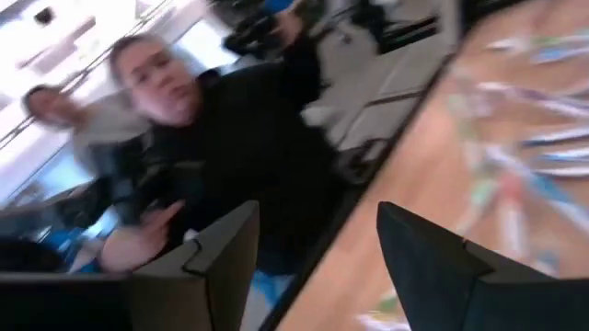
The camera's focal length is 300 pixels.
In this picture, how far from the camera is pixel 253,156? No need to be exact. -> I'd estimate 0.69 m.
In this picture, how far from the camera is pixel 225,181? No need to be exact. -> I'd estimate 0.67 m.
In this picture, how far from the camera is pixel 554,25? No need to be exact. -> I'd estimate 0.44 m.
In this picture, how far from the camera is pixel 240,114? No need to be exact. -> I'd estimate 0.70 m.
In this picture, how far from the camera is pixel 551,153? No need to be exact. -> I'd estimate 0.30 m.
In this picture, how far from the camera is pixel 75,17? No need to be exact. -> I'd estimate 2.64 m.
